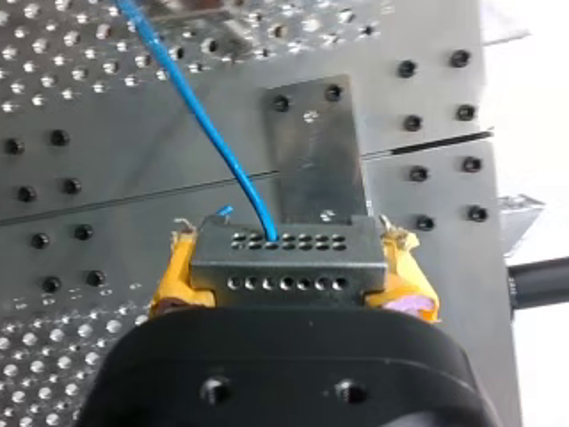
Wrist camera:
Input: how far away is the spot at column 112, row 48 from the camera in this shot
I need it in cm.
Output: The depth is 34.6 cm.
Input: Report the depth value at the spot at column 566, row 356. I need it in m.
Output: About 0.372 m from the camera.
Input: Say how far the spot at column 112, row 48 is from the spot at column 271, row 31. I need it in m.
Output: ~0.102 m
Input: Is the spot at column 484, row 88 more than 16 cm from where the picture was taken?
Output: Yes
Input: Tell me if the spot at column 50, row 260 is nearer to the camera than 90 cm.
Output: Yes
